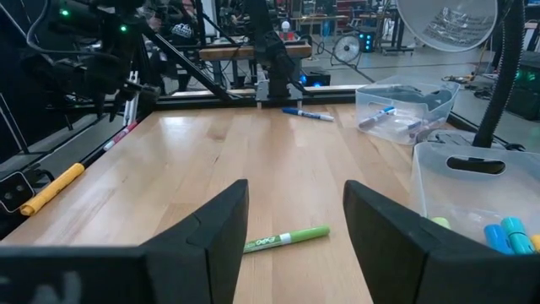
Input: Align with the yellow marker at <32, 206>: left or right?
Output: Left.
Input: Distance from the jaw tips to the yellow marker at <32, 206> along the approach axis? Answer in centimeters. No need to be exact. Spell it out.
Output: Twenty-three centimetres.
Input: If the gripper were to line up with the green marker at <299, 236>, would it shift left or right?
Output: Right.
Input: How far is the green marker at <299, 236> from where the picture was taken? Answer in centimeters. No need to be exact. Spell it out.
Output: Thirty-one centimetres.
